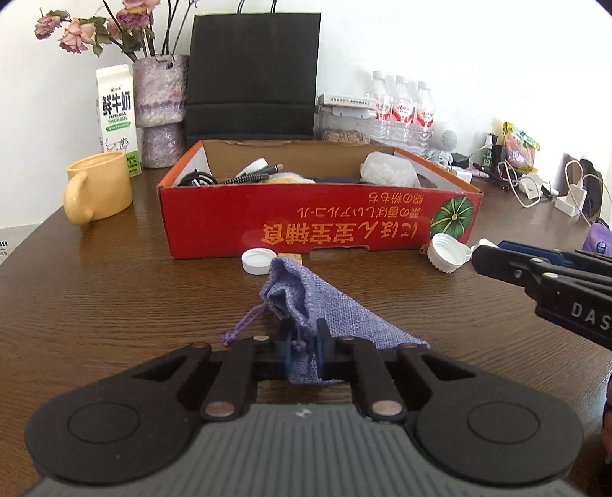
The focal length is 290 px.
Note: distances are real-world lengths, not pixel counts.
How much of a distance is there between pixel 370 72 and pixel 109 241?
645 millimetres

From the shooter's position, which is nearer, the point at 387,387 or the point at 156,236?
the point at 387,387

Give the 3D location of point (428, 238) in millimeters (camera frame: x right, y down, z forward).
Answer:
(134, -18, 287)

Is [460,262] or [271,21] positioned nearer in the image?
[460,262]

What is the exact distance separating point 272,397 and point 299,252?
0.15 meters

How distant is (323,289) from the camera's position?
0.474 ft

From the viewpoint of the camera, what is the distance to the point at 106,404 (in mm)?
50

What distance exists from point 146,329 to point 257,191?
0.14 meters

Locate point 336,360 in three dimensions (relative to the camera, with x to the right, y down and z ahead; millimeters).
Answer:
(11, 36, 93)

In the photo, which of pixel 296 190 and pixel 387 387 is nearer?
pixel 387 387

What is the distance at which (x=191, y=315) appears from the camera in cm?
19.2

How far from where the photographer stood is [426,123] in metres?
0.61

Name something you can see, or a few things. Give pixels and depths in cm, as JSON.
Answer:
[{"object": "dark brown wooden desk", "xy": [96, 306], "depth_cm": 18.6}]

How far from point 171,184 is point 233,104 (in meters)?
0.34

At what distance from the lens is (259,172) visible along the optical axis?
275mm

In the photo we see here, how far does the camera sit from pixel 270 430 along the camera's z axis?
0.167 ft

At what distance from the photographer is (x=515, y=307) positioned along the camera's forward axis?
0.22 metres

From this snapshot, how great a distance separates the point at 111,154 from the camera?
345mm
